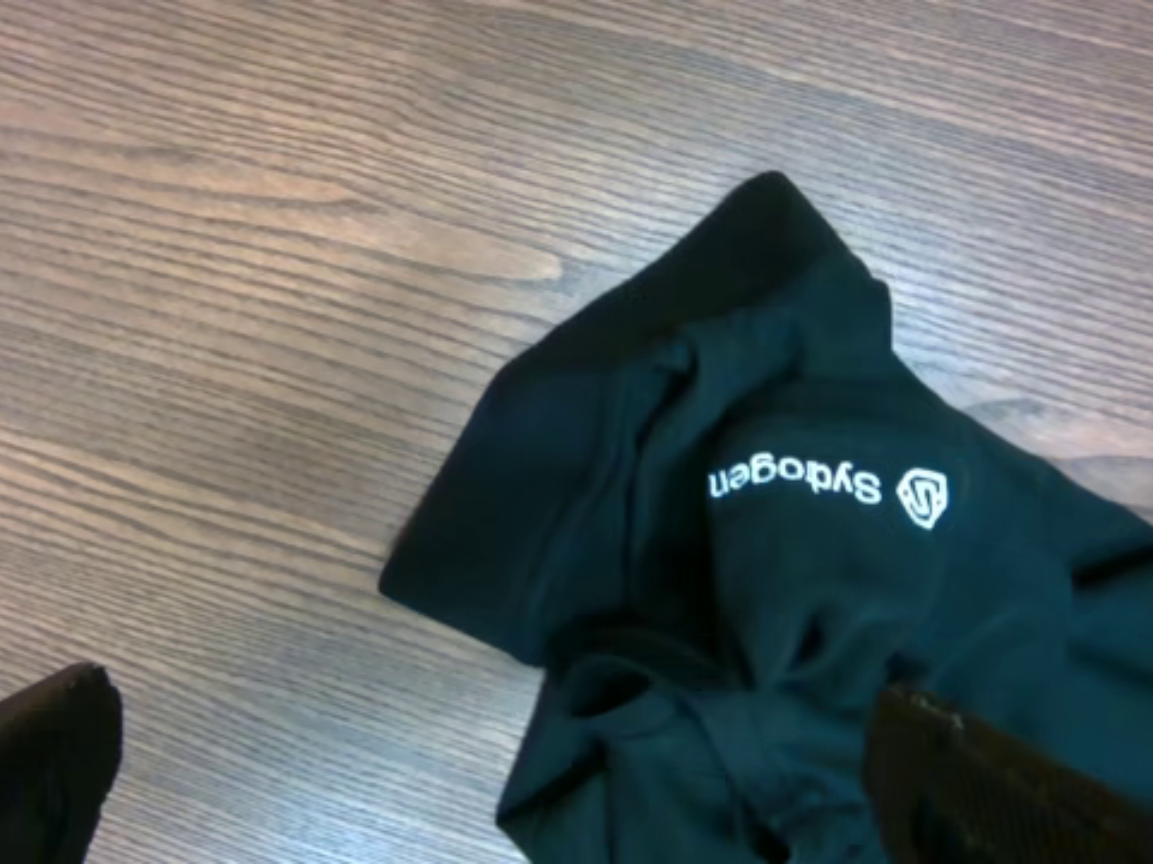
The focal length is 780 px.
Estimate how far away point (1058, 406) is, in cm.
28.8
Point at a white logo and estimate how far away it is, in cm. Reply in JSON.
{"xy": [923, 483], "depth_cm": 24.7}
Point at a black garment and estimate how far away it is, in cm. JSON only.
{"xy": [721, 526], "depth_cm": 24.3}
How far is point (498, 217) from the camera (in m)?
0.295
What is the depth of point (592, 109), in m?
0.294
